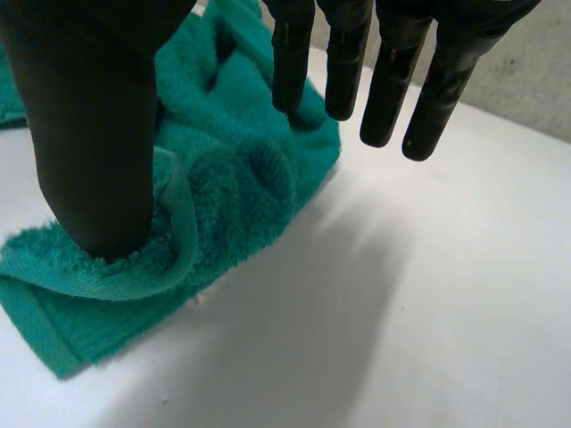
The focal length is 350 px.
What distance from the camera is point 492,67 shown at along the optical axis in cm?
54.1

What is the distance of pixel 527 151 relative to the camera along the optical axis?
0.436 m

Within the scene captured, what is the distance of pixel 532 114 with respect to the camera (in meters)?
0.540

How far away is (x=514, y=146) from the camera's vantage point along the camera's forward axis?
435mm

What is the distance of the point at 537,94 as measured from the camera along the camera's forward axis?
52.7 cm

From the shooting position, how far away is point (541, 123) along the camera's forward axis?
1.764ft

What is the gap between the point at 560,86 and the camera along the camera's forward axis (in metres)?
0.508

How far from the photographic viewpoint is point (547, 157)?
436 mm
